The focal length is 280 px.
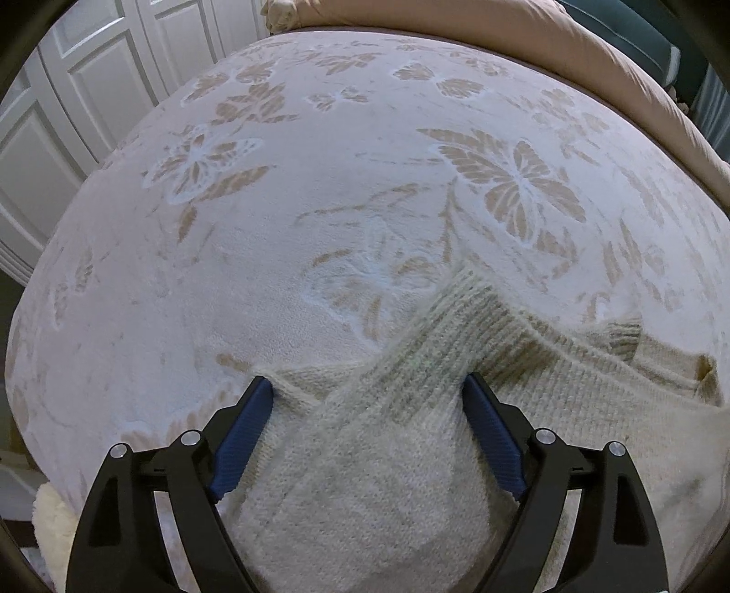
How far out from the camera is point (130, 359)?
4.63 inches

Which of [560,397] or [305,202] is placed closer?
[560,397]

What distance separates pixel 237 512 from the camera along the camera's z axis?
0.282ft

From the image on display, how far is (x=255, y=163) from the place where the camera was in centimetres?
18.1

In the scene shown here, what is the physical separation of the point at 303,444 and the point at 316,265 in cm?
9.0

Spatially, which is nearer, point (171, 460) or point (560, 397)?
point (171, 460)

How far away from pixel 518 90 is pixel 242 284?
1.460ft

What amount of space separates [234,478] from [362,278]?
108 mm

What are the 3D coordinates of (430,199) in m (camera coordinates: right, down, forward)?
(0.042, -0.068, 0.168)

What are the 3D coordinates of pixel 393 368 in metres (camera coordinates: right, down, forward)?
(0.010, 0.023, 0.101)

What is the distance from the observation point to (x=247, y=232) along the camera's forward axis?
6.05 inches

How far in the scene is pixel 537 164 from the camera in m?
0.19

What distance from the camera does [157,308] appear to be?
5.16 inches

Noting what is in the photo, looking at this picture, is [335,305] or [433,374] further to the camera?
[335,305]

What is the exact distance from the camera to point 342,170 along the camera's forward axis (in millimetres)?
177

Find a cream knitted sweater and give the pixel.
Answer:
(570, 392)

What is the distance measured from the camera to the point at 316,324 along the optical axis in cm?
13.2

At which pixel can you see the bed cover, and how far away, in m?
[319,205], 0.163 m

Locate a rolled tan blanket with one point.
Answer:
[547, 41]

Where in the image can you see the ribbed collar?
[620, 337]

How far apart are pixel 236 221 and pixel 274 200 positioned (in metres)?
0.03
